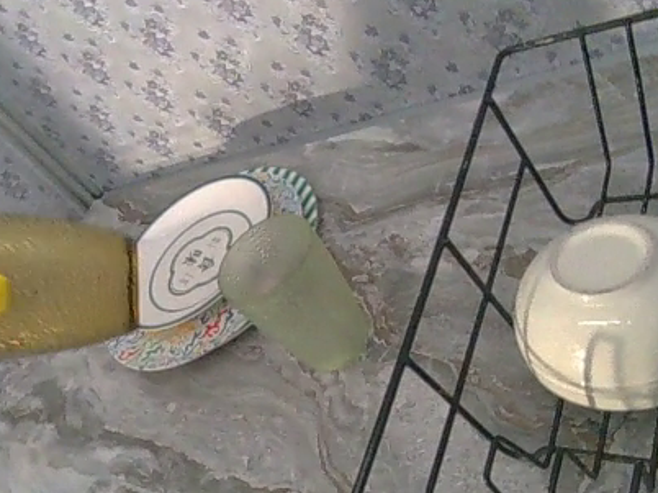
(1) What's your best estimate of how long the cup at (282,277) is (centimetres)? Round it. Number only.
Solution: 13
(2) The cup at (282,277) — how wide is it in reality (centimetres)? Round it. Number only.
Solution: 7
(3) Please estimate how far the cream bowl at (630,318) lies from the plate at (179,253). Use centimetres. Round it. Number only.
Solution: 48
